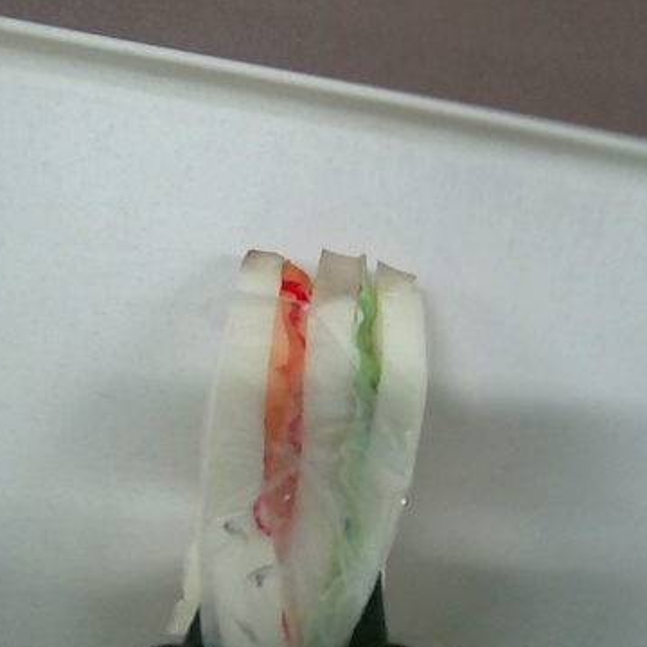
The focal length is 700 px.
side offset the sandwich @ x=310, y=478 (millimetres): 4 right
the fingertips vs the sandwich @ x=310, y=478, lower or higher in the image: lower
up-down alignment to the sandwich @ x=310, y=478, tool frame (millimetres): 37 up
